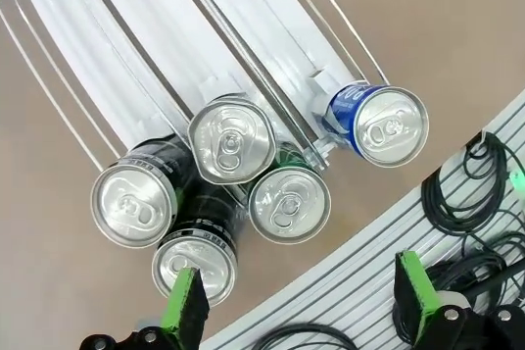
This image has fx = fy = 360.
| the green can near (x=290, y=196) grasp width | 49mm |
